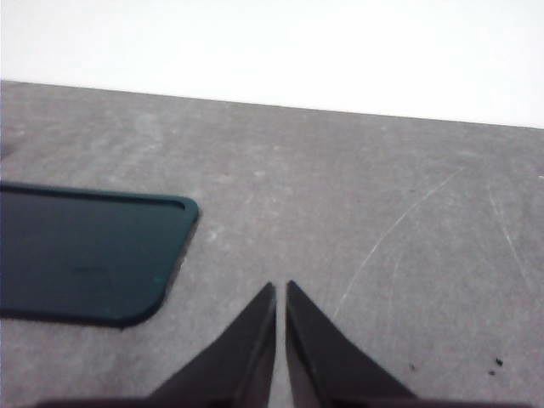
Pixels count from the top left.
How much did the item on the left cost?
Can't tell from the photo

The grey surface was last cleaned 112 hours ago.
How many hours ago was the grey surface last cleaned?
The grey surface was last cleaned 112 hours ago.

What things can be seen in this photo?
A dark tray on a scuffed grey surface, a pale background behind it, and the dark gripper fingers at the bottom.

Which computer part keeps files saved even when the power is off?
The storage drive

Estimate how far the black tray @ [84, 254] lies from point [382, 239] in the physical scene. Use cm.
26.8 centimetres.

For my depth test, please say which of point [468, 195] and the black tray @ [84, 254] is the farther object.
Point [468, 195].

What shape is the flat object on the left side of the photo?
Rectangular with rounded corners

